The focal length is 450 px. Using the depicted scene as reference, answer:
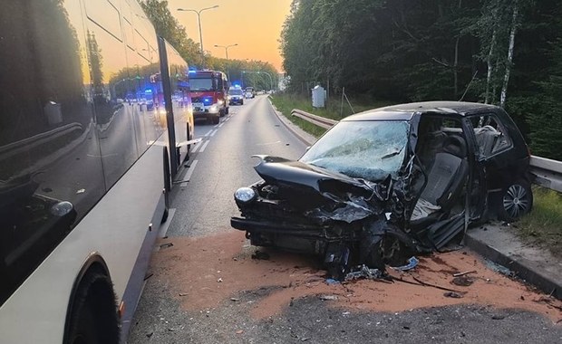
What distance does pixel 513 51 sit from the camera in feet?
64.0

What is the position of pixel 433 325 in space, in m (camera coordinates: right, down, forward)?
(1.21, 1.21, 3.56)

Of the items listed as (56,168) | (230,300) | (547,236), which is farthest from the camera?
(547,236)

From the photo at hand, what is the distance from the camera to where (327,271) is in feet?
15.1

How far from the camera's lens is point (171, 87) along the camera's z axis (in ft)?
34.3

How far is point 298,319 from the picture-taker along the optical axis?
3.78 metres

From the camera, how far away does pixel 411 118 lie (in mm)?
5430

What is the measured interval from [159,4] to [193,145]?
5829 cm

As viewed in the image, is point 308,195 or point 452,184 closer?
point 308,195

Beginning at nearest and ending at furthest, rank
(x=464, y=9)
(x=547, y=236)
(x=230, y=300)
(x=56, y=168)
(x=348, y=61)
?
1. (x=56, y=168)
2. (x=230, y=300)
3. (x=547, y=236)
4. (x=464, y=9)
5. (x=348, y=61)

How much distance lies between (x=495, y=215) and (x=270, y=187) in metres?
3.03

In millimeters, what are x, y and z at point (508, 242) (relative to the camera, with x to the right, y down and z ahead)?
(2589, 801, 5141)

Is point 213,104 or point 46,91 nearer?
point 46,91

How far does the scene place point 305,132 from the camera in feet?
63.4

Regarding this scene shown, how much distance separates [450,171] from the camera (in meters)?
5.46

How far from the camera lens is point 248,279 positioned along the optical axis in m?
4.62

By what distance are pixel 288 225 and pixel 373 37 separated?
29.9m

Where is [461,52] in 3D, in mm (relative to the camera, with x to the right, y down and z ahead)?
(11519, -7650, 28719)

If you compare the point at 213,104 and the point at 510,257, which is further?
the point at 213,104

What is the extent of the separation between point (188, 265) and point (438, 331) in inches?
110

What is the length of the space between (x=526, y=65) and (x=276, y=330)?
22.5 m

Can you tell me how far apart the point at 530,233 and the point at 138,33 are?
5.53 meters

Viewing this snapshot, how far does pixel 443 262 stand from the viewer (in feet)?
16.2
